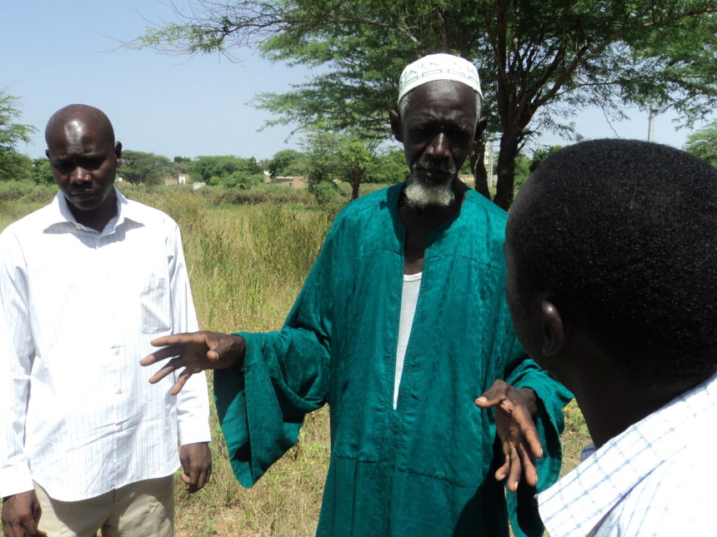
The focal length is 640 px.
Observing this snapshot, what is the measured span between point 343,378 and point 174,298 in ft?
2.60

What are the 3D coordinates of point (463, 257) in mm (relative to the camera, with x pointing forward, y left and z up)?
(1866, -302, 31)

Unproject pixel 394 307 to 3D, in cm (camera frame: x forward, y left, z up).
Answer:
(187, -11, -11)

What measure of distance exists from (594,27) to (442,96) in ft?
24.2

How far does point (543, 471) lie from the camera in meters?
1.75

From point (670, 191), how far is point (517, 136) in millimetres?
9182

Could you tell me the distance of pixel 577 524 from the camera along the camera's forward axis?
35.2 inches

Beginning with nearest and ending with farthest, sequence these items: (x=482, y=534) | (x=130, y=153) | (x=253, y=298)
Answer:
(x=482, y=534) → (x=253, y=298) → (x=130, y=153)

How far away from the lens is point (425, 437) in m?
1.80

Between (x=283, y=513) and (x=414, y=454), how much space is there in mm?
1817

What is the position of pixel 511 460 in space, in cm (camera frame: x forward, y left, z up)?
(143, -34, -43)

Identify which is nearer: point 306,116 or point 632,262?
point 632,262

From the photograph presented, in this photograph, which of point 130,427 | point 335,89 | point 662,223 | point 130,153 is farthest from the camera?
point 130,153

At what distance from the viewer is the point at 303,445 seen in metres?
3.97

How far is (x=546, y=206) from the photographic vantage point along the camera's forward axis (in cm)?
95

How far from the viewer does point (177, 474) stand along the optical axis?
3.62m

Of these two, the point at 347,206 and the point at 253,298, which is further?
the point at 253,298

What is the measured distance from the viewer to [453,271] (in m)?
1.85

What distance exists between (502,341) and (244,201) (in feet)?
95.2

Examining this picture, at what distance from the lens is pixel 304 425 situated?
4195mm

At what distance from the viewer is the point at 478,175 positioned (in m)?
10.3

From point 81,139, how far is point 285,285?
444 centimetres
